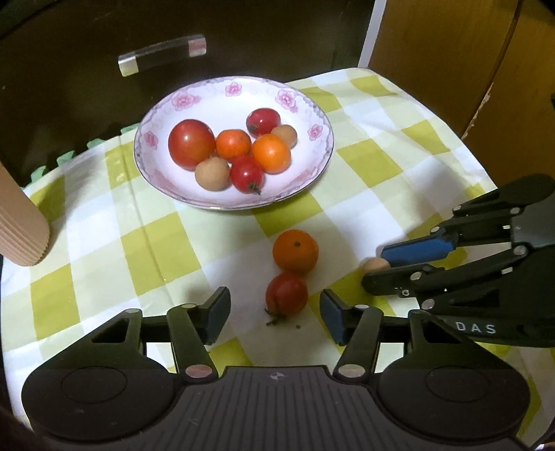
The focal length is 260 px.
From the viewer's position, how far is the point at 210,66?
0.247m

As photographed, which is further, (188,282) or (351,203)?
(351,203)

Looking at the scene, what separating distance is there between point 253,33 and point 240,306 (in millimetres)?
286

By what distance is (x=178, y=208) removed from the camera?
0.213 metres

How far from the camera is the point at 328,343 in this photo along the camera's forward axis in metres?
0.173

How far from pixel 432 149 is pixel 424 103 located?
560mm

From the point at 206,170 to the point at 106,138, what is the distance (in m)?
0.177

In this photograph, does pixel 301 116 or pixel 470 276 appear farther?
pixel 301 116

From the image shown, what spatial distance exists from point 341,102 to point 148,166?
244mm

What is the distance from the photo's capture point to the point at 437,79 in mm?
569

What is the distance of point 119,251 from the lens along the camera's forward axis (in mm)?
188

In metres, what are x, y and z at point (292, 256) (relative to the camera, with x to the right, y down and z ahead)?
(0.011, 0.015, 0.179)

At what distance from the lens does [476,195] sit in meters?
0.244

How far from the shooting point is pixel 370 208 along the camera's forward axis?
232 millimetres

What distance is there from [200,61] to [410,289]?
298 mm

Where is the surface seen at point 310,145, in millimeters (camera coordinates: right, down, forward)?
(33, -87, 240)

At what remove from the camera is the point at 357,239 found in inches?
8.48

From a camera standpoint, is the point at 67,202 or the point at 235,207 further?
the point at 67,202

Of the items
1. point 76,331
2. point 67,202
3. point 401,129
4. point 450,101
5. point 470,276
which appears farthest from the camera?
point 450,101

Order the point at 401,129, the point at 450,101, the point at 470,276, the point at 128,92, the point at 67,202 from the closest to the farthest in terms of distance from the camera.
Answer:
the point at 470,276 → the point at 67,202 → the point at 128,92 → the point at 401,129 → the point at 450,101

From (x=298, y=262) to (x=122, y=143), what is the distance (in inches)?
9.16

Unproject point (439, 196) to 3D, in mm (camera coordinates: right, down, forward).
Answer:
(181, -43, 246)

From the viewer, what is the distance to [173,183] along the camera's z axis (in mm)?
203
